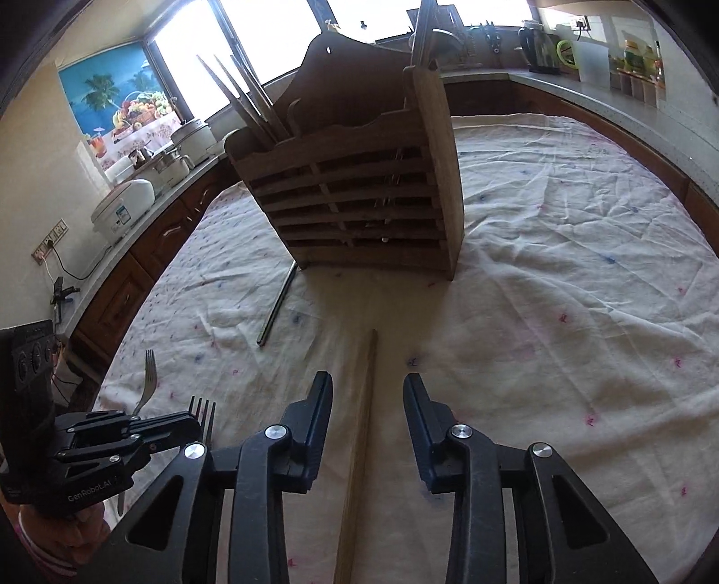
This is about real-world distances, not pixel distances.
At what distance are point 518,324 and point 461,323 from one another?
1.42 inches

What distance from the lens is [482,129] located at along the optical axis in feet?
1.108

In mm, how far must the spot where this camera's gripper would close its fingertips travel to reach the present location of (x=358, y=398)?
28

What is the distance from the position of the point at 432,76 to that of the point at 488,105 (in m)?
1.079

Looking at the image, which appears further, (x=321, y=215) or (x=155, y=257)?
(x=155, y=257)

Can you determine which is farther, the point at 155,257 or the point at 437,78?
the point at 155,257

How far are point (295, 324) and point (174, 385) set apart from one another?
5.53 inches

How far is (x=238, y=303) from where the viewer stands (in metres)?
0.250

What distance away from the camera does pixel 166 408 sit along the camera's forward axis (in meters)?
0.193

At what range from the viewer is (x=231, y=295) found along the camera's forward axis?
0.265 metres

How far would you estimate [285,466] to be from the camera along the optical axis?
70mm

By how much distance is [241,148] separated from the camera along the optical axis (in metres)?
0.168

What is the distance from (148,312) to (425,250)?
0.403 meters

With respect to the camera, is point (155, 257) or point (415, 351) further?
point (155, 257)

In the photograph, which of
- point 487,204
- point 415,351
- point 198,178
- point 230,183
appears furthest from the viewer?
point 230,183

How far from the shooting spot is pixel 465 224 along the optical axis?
8.44 inches

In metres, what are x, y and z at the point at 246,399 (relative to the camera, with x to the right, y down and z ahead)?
(-0.083, 0.064, 0.175)

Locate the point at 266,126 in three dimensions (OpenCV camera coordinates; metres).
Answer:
(-0.080, -0.147, 0.179)

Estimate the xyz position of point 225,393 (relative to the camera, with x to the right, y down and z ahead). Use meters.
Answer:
(-0.106, 0.065, 0.184)

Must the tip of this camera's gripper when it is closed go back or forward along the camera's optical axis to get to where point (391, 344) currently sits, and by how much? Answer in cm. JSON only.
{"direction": "forward", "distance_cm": 4.0}

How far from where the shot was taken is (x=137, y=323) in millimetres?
325

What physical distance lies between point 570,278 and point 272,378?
0.715 feet

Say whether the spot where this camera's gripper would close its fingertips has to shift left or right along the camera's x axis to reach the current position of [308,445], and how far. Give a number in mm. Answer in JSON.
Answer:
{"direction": "left", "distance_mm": 18}

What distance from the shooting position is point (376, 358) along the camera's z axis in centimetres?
16.6

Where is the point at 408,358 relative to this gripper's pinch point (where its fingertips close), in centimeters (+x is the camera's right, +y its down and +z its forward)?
(2.4, -0.8, 3.0)

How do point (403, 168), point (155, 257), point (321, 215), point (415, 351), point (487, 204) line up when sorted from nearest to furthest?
1. point (403, 168)
2. point (415, 351)
3. point (321, 215)
4. point (487, 204)
5. point (155, 257)

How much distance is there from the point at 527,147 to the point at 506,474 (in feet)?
1.284
